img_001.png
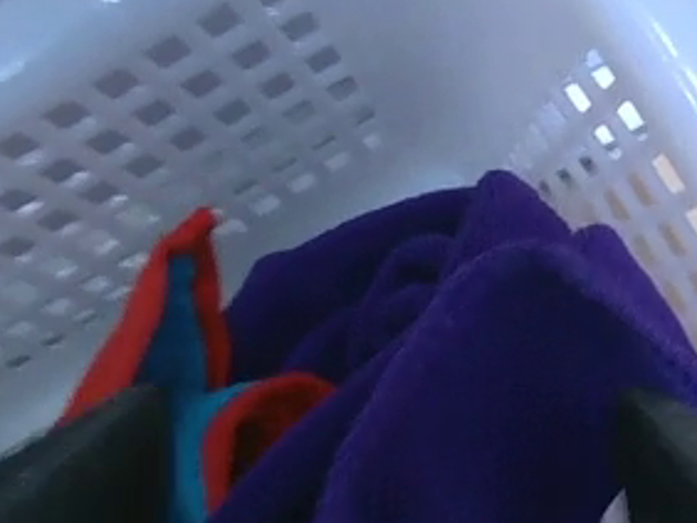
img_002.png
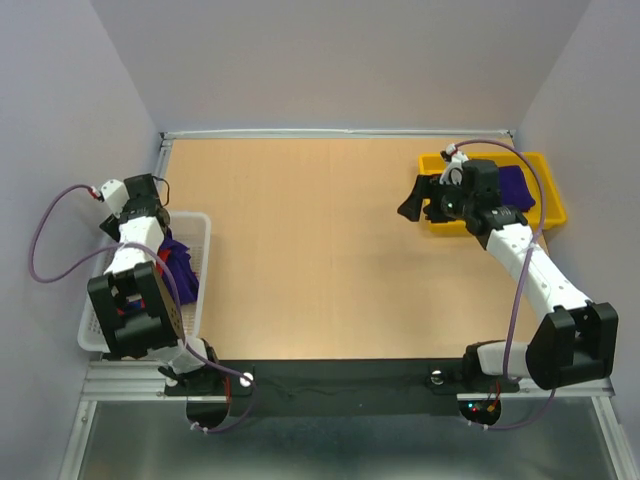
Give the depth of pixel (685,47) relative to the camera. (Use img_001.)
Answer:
roughly 0.149 m
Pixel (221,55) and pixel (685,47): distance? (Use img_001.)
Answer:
roughly 0.082 m
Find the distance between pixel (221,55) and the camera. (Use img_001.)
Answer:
roughly 0.180 m
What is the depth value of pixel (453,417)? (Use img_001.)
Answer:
roughly 0.143 m
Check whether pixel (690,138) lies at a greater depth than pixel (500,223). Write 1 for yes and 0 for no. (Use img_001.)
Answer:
0
